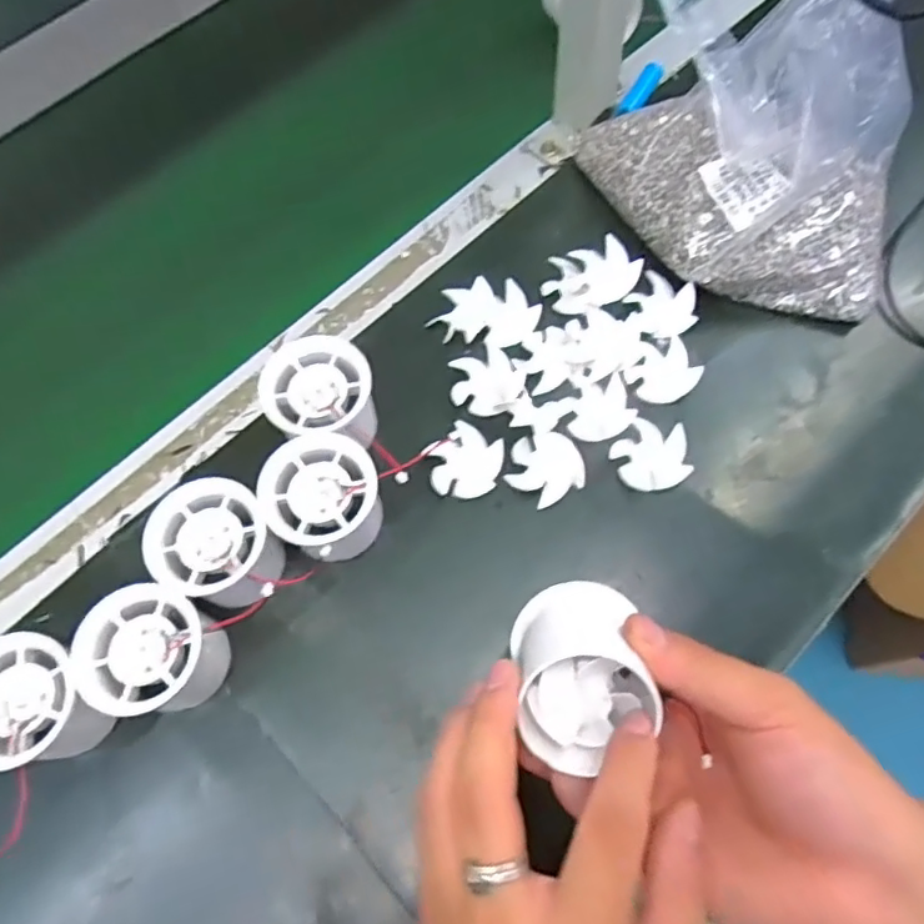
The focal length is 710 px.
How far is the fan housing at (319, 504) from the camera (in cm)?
37.0
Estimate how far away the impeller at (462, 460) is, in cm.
39.4
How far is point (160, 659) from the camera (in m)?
0.319
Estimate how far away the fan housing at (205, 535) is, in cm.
36.4
